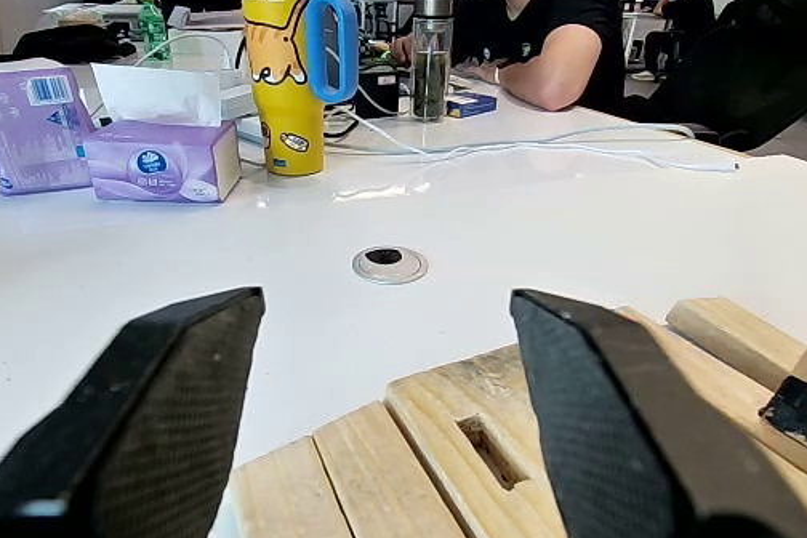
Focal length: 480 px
Question: Which has less clearance from the photo's bottom edge, the yellow cup or the round grommet?
Answer: The round grommet.

Question: With the photo rotated by two full turns, is the purple tissue pack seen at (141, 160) to the left or right of the yellow cup?
Answer: Left.

Question: If the yellow cup were nudged slightly to the right from the camera's view, would the yellow cup and the purple tissue pack end up further apart or closer together?
Answer: Further apart.

